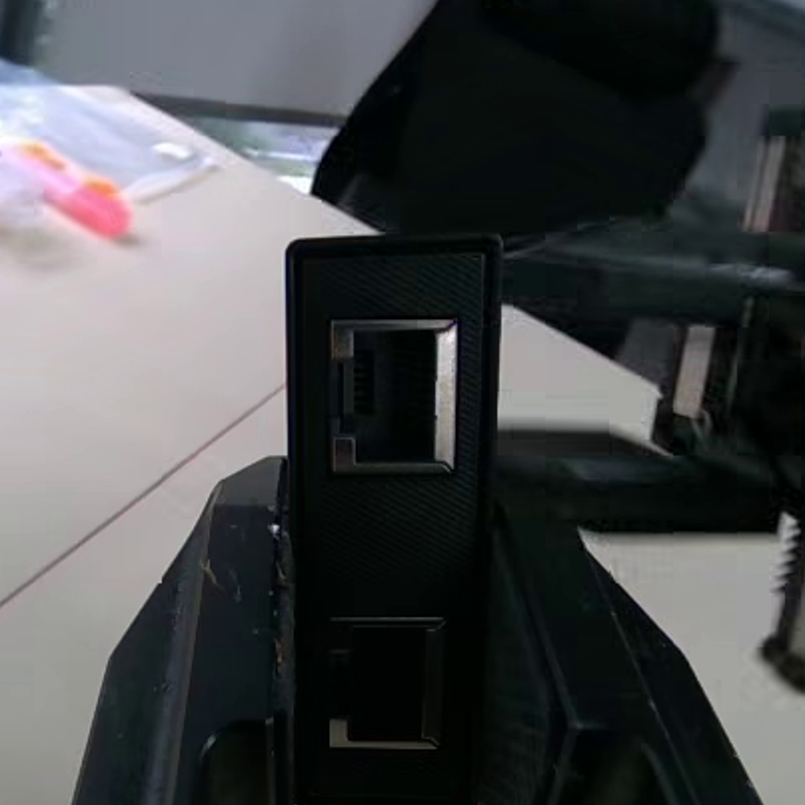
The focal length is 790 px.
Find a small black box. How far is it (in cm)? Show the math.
Location: (392, 284)
Endpoints: (288, 524), (486, 524)
Size in the image = 486 - 288 = 198 px
Real size ≈ 2.0 cm
Depth = focal length * real size / size in the image = 790 * 2.0 / 198 = 8.0 cm
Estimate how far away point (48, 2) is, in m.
0.736
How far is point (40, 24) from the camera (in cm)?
73.0
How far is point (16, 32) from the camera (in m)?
0.709
